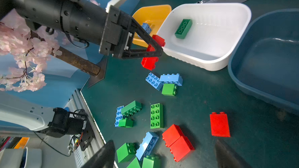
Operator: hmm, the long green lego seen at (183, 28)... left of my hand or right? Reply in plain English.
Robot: That's right.
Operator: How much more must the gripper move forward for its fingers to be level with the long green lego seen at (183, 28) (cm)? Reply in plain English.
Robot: The long green lego seen at (183, 28) is 36.1 cm ahead.
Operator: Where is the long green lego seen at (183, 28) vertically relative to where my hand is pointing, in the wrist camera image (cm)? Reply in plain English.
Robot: 6.1 cm up in the wrist view.
